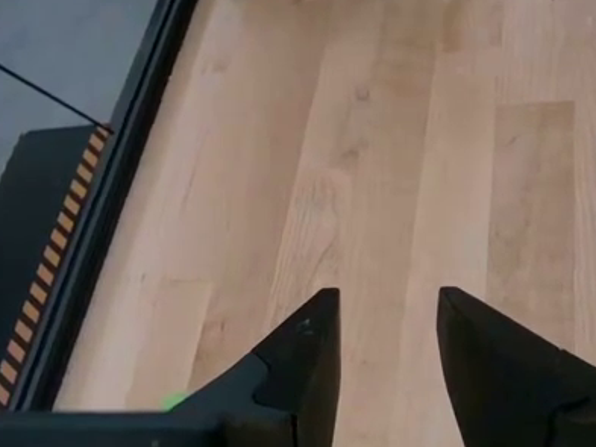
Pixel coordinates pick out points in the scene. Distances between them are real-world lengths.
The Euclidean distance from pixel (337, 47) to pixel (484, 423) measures 36.9 cm.
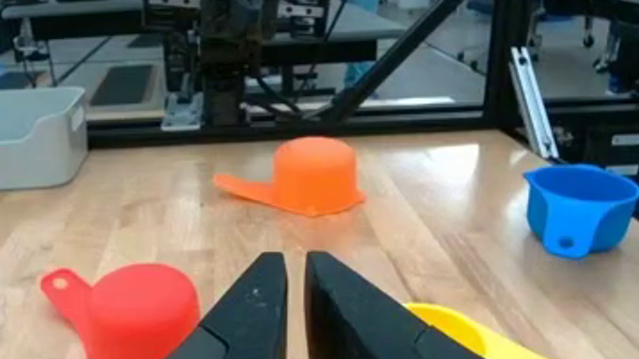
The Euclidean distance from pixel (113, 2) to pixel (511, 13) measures 71.7 cm.
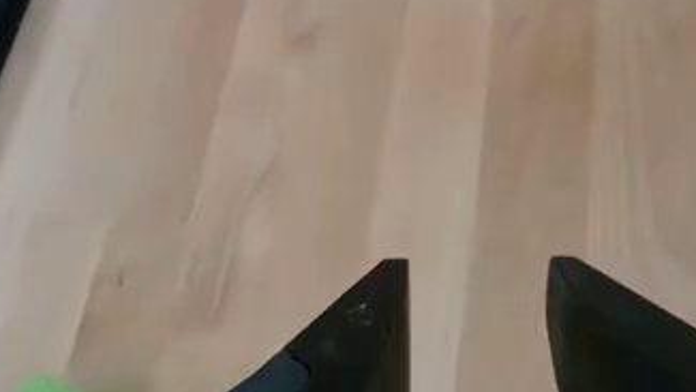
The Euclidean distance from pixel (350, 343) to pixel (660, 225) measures 22.6 cm.
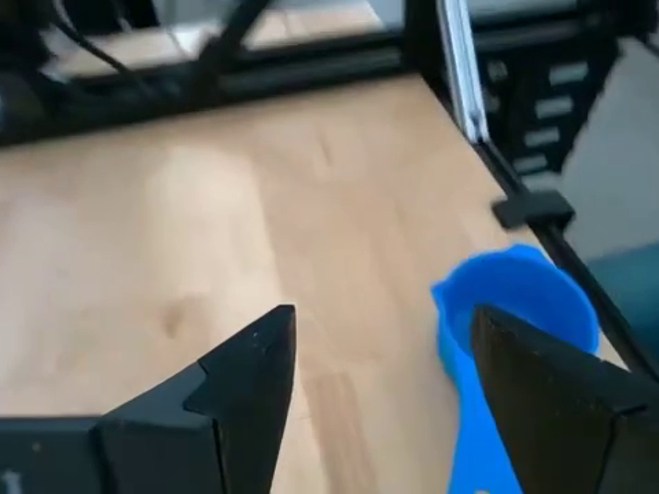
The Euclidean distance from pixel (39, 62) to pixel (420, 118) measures 32.5 cm.
